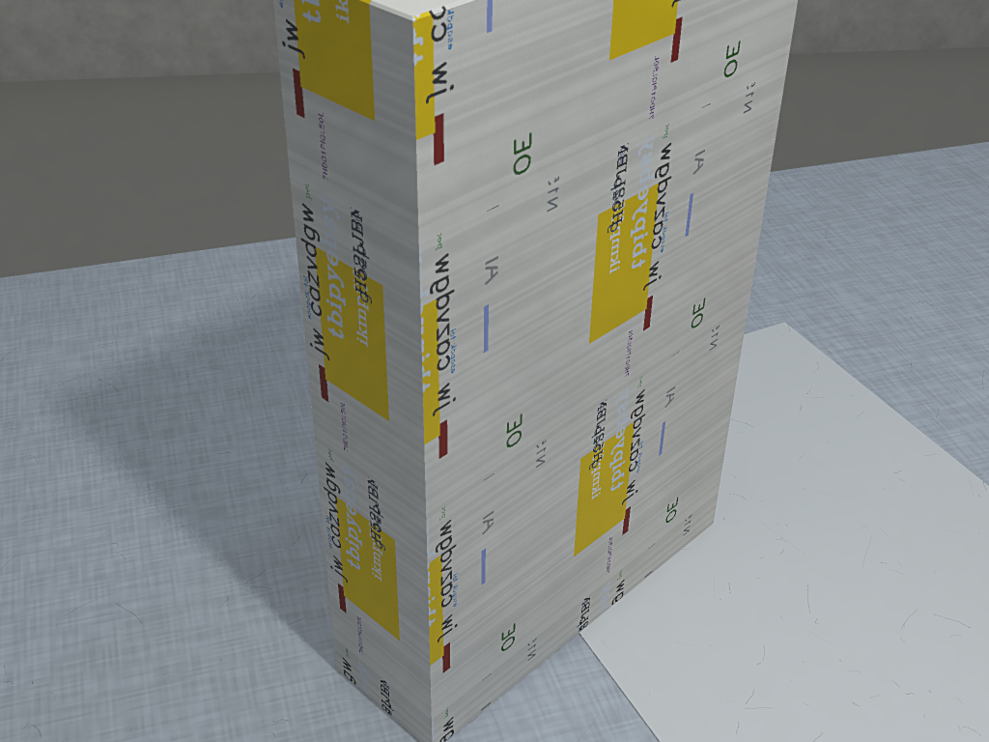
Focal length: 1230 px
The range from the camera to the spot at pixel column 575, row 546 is 49.8 cm.
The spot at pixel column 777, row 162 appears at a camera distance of 282.5 cm.
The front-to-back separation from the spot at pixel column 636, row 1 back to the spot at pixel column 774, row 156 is 248.0 cm.
